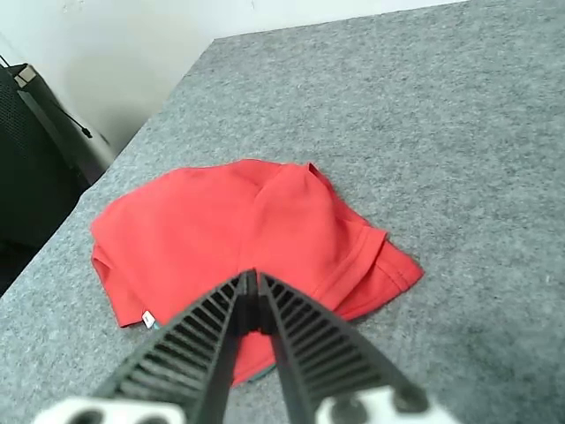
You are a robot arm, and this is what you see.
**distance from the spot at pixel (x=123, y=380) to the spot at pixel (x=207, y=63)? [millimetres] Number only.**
540

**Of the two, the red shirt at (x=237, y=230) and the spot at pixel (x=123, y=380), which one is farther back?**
red shirt at (x=237, y=230)

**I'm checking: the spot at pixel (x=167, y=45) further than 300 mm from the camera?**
yes

